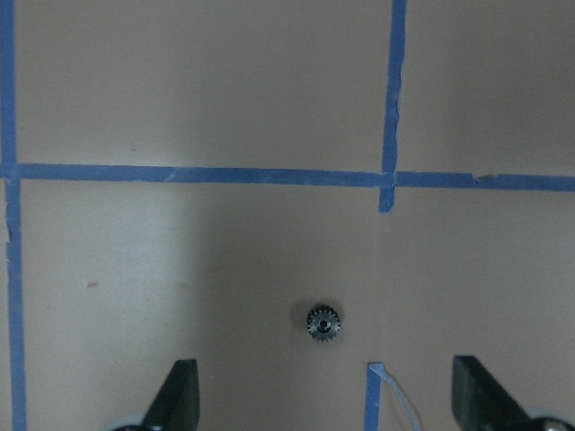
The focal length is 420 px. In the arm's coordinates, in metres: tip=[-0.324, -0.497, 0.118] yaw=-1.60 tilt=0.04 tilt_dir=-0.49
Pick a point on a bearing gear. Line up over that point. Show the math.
Bearing gear: at (324, 323)
Going straight down, the gripper lands at: (306, 290)
Offset right in the image: about 0.012 m
Offset up in the image: about -0.021 m
Image right, in the arm's axes = (cos(yaw), sin(yaw)) = (cos(-1.60), sin(-1.60)) = (-0.029, -1.000)
Image up, in the arm's axes = (-sin(yaw), cos(yaw)) = (1.000, -0.029)
Move = offset right * image right + offset up * image up = 0.012 * (-0.029, -1.000) + (-0.021) * (1.000, -0.029) = (-0.021, -0.011) m
New position = tip + move = (-0.324, -0.497) + (-0.021, -0.011) = (-0.345, -0.508) m
Distance to move = sqrt((-0.021)^2 + (-0.011)^2) = 0.024 m
Lined up already (within 0.02 m)? 0.024 >= 0.02, so no
